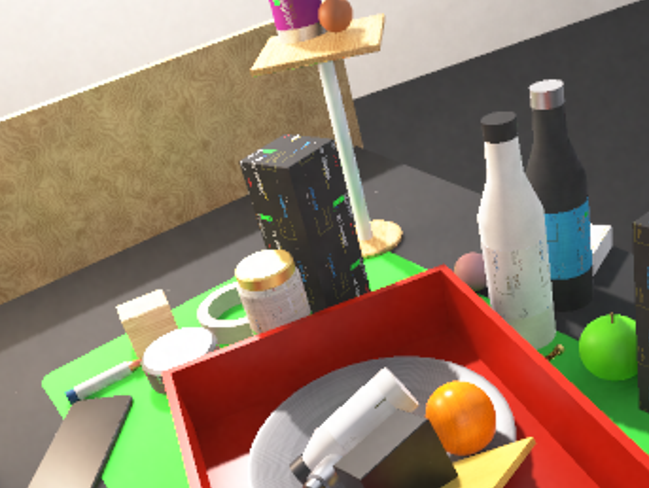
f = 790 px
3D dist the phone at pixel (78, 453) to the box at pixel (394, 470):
37.7 cm
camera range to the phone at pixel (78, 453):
78.0 cm
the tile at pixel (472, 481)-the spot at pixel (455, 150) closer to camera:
the tile at pixel (472, 481)
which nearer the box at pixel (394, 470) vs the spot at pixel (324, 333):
the box at pixel (394, 470)
